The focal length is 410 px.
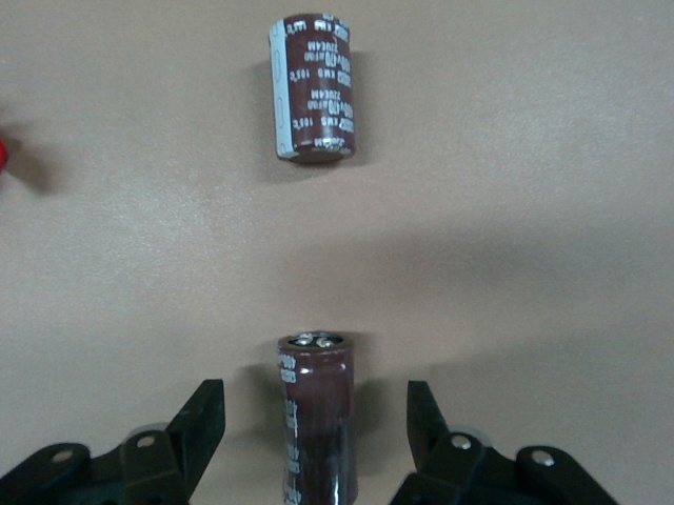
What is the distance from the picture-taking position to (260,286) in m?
0.170

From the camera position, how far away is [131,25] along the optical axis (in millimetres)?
165

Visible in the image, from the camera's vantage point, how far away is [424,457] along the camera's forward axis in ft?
0.402

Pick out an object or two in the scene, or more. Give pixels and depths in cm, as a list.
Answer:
- brown can-shaped electrolytic capacitor (316, 416): 14.5 cm

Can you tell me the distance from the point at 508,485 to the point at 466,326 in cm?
7.7

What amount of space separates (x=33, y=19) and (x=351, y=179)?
144mm

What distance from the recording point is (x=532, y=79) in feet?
0.552

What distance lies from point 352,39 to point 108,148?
110 millimetres

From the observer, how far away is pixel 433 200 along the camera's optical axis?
17.0 centimetres

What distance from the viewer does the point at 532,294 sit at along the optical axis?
172 mm

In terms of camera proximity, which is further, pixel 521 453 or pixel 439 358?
pixel 439 358

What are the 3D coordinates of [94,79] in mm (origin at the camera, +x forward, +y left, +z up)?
(166, 101, 73)

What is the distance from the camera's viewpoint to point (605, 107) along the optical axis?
0.555 ft

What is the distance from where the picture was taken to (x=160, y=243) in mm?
169

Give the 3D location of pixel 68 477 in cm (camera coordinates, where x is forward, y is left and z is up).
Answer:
(9.7, 6.5, -5.3)

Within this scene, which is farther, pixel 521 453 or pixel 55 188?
pixel 55 188

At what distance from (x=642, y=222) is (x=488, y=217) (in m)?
0.066
